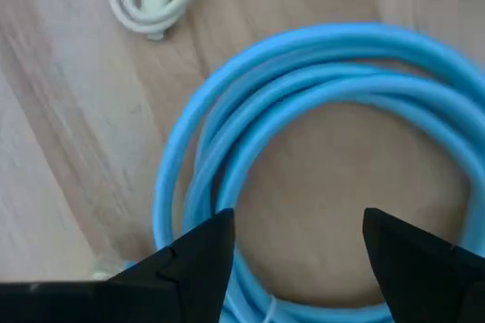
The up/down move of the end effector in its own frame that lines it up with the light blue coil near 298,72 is 2.0 in up.
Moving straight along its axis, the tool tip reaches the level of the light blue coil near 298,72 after 0.2 in.
